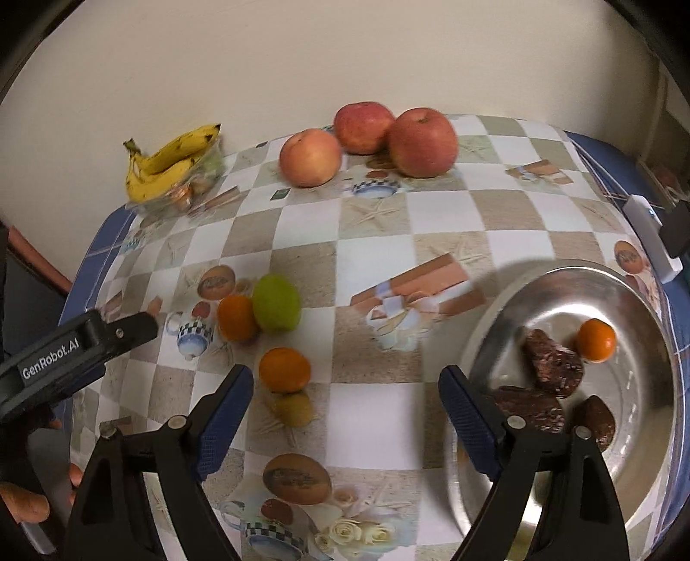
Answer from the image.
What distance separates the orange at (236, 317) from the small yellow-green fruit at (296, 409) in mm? around 84 millimetres
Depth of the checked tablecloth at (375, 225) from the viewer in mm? around 234 millimetres
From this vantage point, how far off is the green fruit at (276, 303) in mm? around 188 millimetres
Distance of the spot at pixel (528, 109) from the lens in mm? around 265 millimetres
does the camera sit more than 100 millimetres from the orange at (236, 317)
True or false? true
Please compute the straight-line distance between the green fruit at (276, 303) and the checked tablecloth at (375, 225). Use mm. around 114 millimetres
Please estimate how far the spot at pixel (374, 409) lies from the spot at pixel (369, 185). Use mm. around 220 millimetres
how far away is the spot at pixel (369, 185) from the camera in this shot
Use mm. around 267 millimetres
